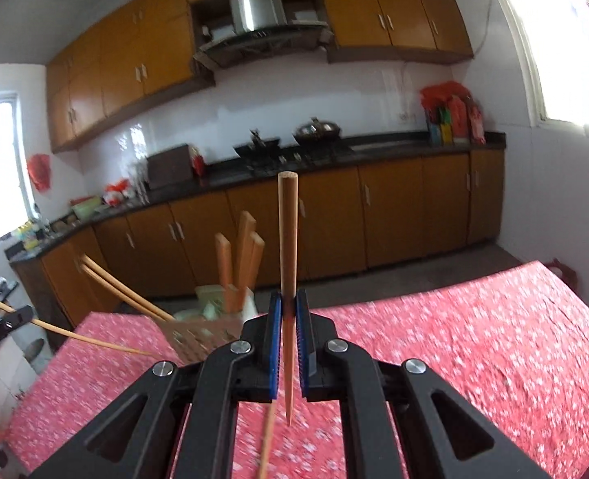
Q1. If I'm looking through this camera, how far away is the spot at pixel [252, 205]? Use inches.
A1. 55.9in

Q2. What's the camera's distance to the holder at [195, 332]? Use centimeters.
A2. 28.8cm

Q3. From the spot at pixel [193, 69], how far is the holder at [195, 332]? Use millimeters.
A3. 1648mm

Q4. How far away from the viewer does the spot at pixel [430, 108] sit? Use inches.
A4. 62.2in

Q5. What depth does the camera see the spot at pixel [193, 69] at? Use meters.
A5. 1.263m

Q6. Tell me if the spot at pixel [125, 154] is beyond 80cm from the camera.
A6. Yep

